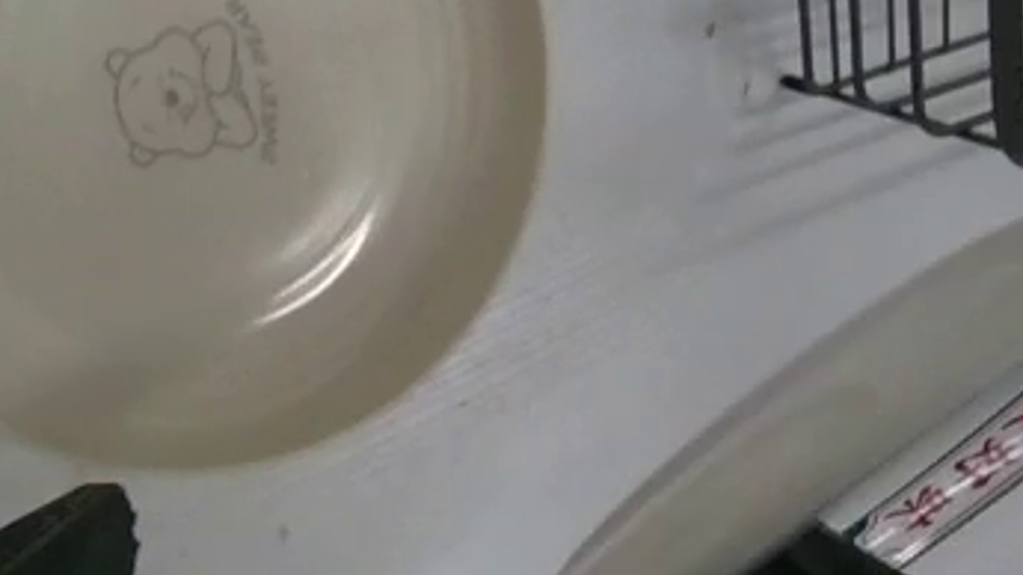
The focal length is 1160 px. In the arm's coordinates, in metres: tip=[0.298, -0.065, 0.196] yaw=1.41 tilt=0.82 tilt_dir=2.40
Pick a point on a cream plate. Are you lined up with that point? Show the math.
Cream plate: at (155, 57)
Where the gripper would land if lowered straight down: (86, 311)
Offset right in the picture ≈ 0.022 m
Offset up in the picture ≈ 0.063 m
Picture right, in the arm's axes = (cos(yaw), sin(yaw)) = (cos(1.41), sin(1.41)) = (0.160, 0.987)
Picture up, in the arm's axes = (-sin(yaw), cos(yaw)) = (-0.987, 0.160)
Move = offset right × picture right + offset up × picture up = 0.022 × (0.160, 0.987) + 0.063 × (-0.987, 0.160) = (-0.059, 0.032) m
Goal = tip + move = (0.298, -0.065) + (-0.059, 0.032) = (0.239, -0.033) m
Length of the move = √((-0.059)² + 0.032²) = 0.067 m
Lined up (within 0.02 m)? 0.067 ≥ 0.02, so no
